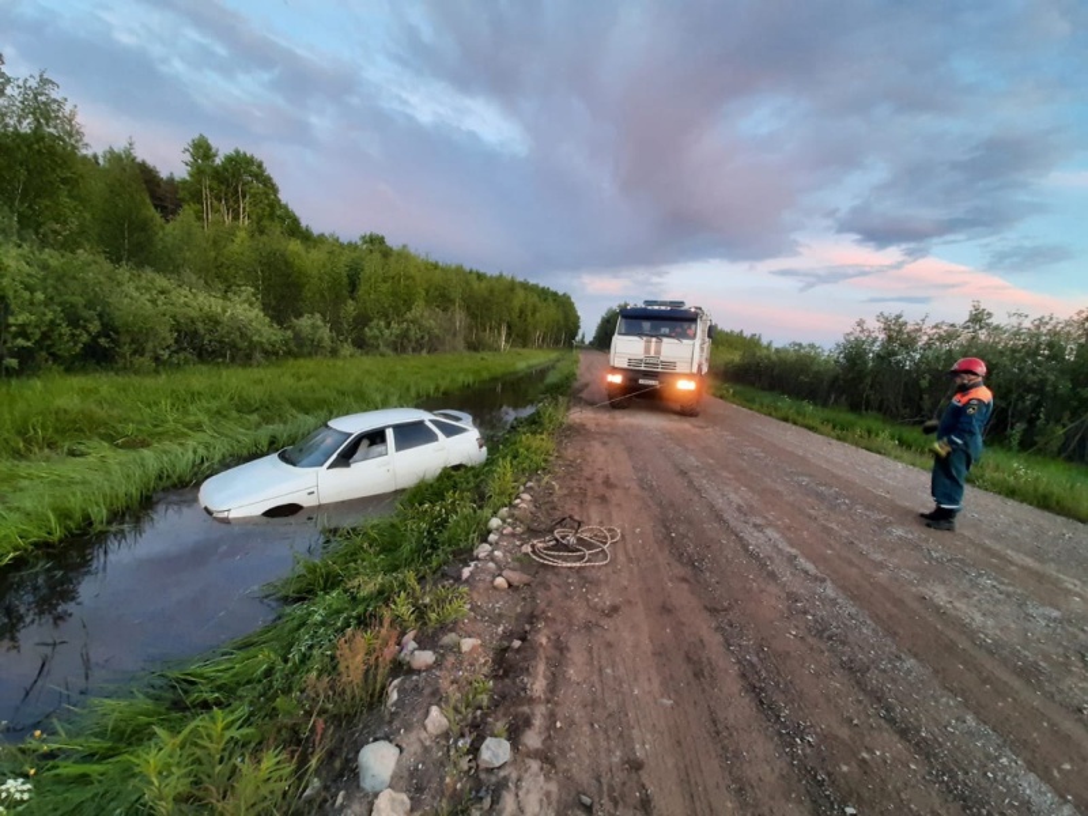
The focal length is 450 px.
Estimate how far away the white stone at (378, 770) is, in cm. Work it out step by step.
Edges: (378, 740), (378, 793)
Real span ≈ 27.1 cm
Span in pixels = 793 − 740 = 53 px
Distance = focal length × real span ÷ span in pixels = 450 × 27.1 ÷ 53 = 230.1 cm
